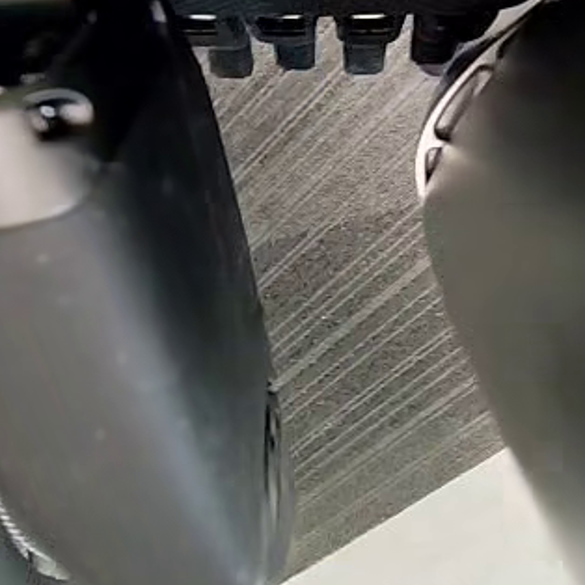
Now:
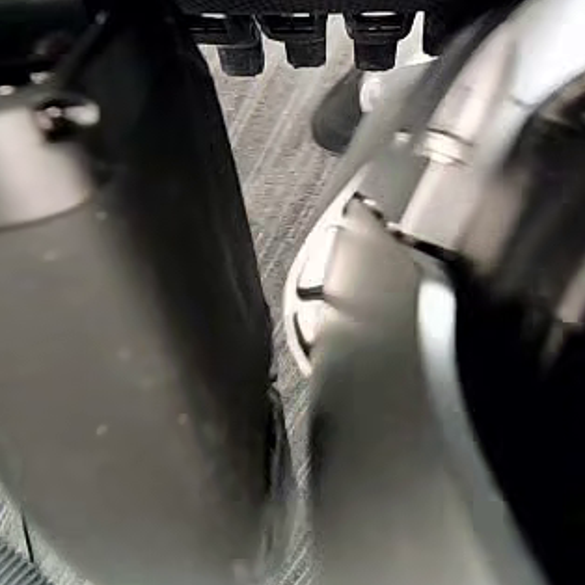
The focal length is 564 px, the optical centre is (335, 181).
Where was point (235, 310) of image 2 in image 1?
on the gripper
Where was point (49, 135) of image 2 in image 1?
on the gripper
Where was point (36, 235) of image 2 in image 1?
on the gripper
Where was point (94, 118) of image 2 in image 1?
on the gripper
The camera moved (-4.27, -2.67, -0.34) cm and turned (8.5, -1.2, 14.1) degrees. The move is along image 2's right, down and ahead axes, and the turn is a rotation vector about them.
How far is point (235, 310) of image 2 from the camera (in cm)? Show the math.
Match in image 1: it moves with the camera, so can't triangulate
Estimated depth ≈ 6.6 cm
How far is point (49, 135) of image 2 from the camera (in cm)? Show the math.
Match in image 1: it moves with the camera, so can't triangulate
Estimated depth ≈ 4.3 cm
